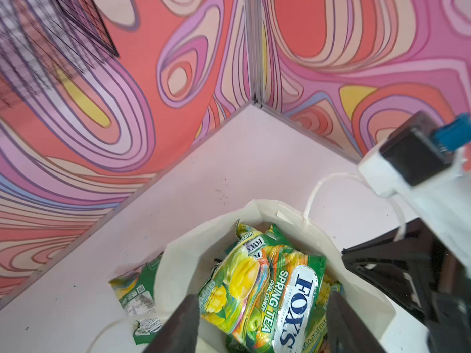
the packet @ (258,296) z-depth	27.7 cm.
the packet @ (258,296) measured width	13.0 cm.
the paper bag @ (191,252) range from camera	29.4 cm.
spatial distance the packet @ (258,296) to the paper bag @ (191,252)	10.0 cm.
